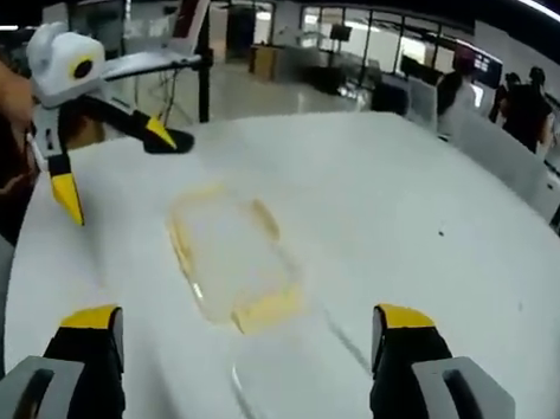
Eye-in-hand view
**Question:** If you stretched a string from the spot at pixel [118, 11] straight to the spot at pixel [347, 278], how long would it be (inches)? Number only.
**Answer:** 240.9

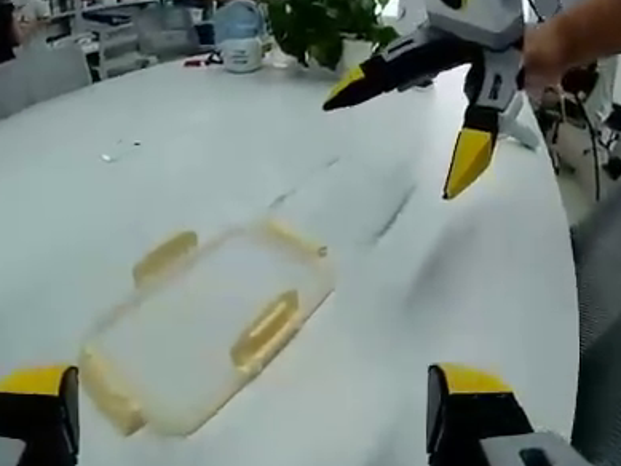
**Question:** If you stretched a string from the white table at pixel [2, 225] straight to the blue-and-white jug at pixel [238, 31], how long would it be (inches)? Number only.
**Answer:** 30.2

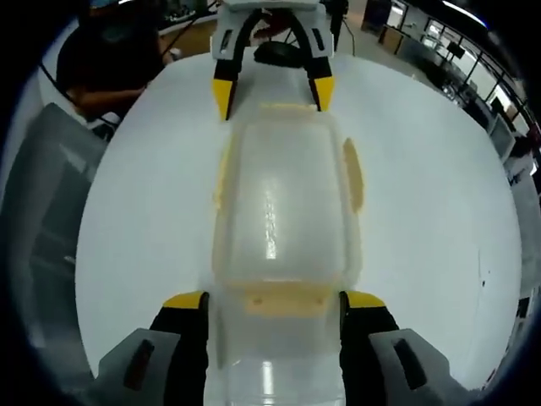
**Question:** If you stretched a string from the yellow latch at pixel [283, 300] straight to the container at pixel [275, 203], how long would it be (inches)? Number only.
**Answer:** 3.0

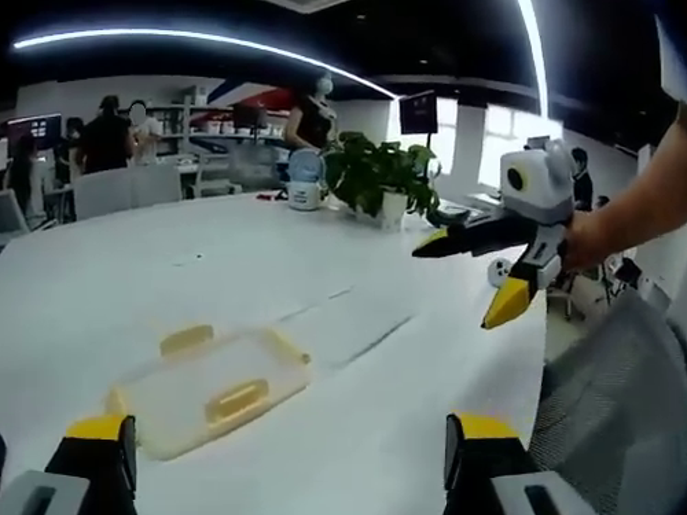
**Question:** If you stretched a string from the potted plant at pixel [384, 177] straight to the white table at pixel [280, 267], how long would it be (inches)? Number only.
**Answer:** 17.6

